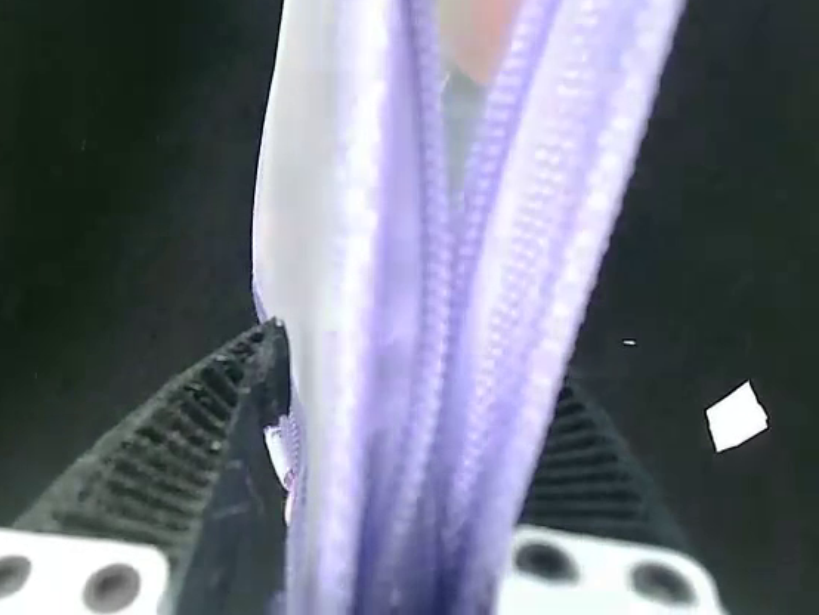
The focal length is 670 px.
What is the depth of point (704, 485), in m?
0.278
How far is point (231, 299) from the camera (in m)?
0.259
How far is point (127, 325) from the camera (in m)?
0.259
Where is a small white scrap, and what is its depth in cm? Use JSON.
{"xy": [738, 416], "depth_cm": 27.4}
